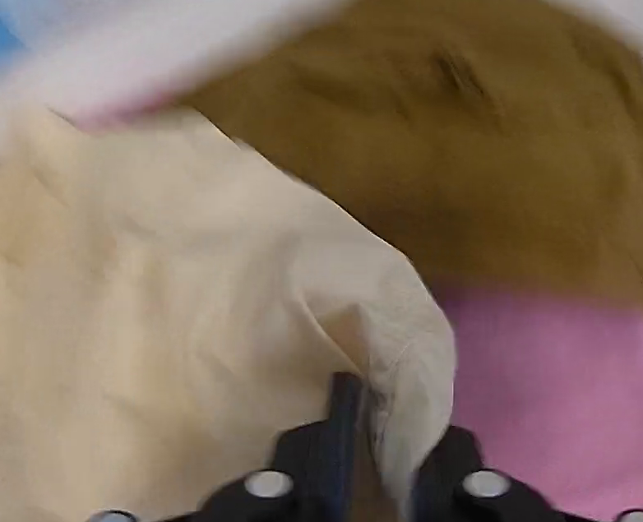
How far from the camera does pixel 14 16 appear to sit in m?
0.367

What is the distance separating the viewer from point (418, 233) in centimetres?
25.3

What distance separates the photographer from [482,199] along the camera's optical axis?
9.62 inches

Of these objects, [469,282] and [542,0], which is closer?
[469,282]

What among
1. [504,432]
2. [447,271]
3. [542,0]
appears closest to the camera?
[504,432]

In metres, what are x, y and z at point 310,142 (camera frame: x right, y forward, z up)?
(-0.007, 0.295, 0.070)

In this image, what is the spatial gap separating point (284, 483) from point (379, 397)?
3.4cm

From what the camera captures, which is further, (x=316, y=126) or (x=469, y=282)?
(x=316, y=126)

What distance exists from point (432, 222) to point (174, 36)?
293 mm

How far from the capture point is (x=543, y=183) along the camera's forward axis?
0.238 m

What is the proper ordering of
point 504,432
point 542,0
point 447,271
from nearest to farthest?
point 504,432 < point 447,271 < point 542,0

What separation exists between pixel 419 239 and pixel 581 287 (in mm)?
85

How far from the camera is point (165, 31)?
393 mm

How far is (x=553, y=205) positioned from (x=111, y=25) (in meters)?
0.384

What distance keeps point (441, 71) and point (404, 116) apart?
3.7 centimetres

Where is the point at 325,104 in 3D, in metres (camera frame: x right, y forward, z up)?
(0.001, 0.301, 0.096)

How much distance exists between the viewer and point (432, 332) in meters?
0.114

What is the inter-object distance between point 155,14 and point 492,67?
283 millimetres

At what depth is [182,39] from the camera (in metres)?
0.400

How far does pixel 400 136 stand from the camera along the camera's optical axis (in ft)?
0.899

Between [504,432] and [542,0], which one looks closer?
[504,432]

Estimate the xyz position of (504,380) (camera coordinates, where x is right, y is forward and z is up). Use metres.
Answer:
(0.079, 0.205, -0.052)

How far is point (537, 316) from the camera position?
0.219 meters
